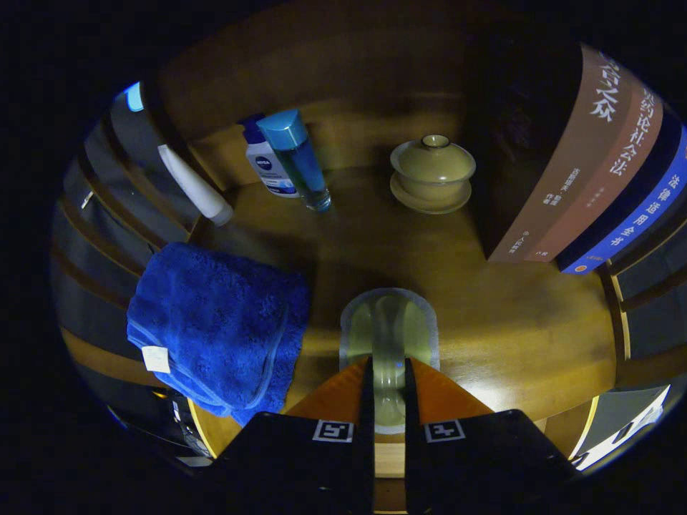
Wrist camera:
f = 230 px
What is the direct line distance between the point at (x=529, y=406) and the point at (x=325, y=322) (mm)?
approx. 211 mm
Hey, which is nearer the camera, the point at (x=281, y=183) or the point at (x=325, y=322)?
the point at (x=325, y=322)
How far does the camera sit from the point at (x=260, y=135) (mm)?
approx. 197 mm
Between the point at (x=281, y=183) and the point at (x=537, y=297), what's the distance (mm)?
approx. 314 mm
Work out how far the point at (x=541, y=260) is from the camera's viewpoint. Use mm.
approx. 168 mm
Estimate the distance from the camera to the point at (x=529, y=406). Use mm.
approx. 111 mm
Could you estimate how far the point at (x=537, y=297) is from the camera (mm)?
approx. 159 mm
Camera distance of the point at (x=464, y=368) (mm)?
approx. 152 mm
